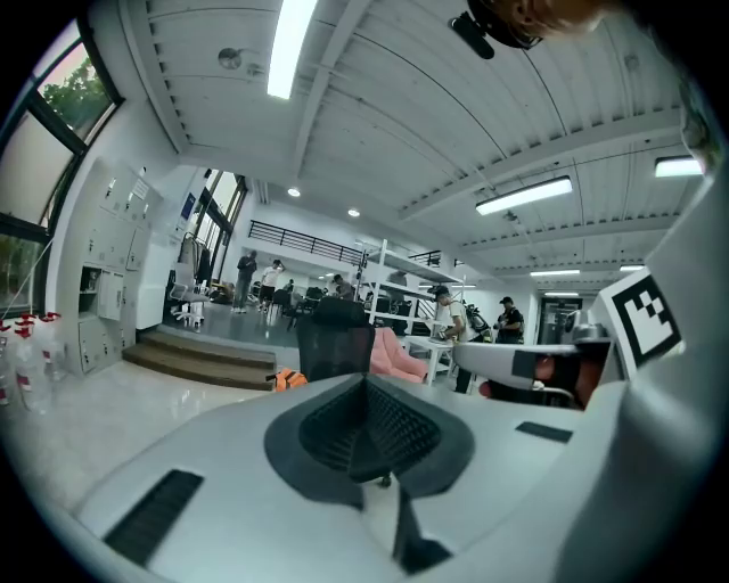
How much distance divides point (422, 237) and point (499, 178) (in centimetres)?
189.8

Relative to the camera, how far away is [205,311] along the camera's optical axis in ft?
9.538

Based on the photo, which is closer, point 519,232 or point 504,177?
point 504,177

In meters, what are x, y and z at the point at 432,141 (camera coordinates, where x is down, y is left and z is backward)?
(-1.588, -0.731, -1.419)

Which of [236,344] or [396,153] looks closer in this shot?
[396,153]

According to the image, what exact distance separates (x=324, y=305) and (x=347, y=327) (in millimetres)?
216

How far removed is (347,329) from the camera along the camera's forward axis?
1.106 m

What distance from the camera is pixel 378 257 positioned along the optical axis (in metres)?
2.551

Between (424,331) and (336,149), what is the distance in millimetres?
5863

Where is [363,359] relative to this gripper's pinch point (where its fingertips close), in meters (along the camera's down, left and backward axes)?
(0.395, 0.006, -0.960)

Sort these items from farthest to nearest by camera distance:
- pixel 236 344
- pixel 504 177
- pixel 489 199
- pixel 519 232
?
pixel 519 232 > pixel 236 344 > pixel 489 199 > pixel 504 177

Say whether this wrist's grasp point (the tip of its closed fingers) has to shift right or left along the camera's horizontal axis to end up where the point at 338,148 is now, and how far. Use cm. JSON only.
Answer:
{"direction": "left", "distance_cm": 31.1}

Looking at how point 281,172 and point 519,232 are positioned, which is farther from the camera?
point 519,232

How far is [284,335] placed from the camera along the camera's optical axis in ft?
9.373

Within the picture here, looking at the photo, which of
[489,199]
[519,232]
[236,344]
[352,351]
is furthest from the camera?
[519,232]

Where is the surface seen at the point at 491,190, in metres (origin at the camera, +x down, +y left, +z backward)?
(-1.377, -1.761, -1.849)

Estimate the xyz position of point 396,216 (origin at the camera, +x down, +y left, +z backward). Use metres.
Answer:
(-1.350, -0.610, -2.977)

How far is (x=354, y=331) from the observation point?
111.6 cm

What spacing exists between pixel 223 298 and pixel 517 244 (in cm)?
763.1

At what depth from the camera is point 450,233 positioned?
336.2 cm

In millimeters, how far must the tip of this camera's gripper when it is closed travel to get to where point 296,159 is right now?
2508

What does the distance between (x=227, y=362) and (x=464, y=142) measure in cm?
356.9

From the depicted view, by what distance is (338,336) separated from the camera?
106.4 centimetres

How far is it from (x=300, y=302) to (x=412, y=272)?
2305 mm

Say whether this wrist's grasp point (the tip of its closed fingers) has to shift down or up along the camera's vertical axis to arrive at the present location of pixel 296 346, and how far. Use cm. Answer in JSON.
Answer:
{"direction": "down", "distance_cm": 79.2}

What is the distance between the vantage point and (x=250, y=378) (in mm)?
1513

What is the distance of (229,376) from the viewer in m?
1.403
